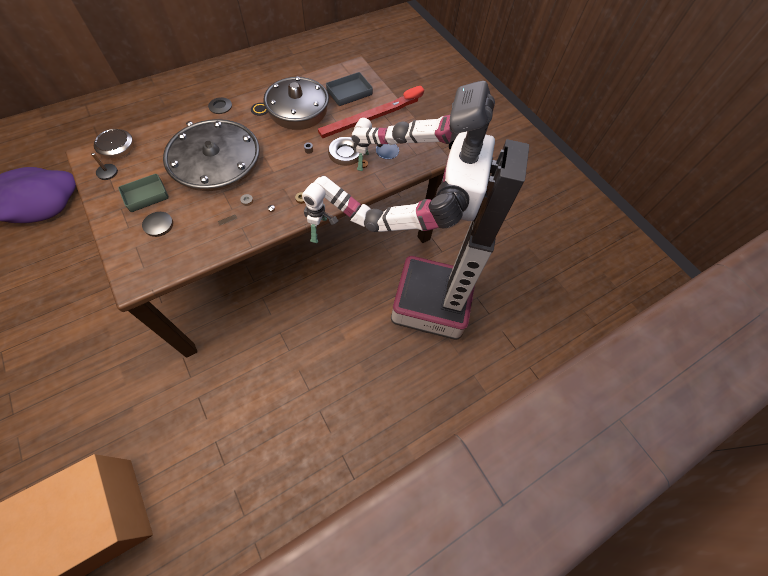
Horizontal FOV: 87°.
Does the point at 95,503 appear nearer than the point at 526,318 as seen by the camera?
Yes

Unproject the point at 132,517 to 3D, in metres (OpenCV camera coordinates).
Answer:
(-1.120, 1.022, 1.817)

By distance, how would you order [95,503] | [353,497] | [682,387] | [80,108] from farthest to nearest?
1. [80,108]
2. [353,497]
3. [95,503]
4. [682,387]

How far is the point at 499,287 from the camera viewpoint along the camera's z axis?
2.616 metres

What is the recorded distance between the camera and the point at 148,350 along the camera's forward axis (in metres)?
2.318

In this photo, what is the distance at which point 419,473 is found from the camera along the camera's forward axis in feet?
1.699

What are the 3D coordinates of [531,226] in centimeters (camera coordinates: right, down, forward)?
(103.2, -43.0, 285.3)

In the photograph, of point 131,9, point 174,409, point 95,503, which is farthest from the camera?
point 131,9

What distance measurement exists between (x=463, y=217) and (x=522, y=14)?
8.211ft

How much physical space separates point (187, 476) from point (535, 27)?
369.9 centimetres

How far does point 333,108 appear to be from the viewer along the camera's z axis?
89.04 inches

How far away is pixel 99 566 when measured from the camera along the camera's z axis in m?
1.837

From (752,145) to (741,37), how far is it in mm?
545

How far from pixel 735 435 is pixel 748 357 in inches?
14.56

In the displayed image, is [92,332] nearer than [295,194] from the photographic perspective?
No

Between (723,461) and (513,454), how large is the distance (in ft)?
1.800

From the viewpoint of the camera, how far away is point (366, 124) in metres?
1.862

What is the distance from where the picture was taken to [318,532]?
1.593 feet

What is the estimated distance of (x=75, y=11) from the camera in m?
2.807

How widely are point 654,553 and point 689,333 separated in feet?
1.130

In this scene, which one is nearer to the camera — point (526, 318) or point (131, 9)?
point (526, 318)

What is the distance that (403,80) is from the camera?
11.496ft

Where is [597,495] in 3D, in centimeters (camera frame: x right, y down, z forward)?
(27.0, 26.2, 51.5)
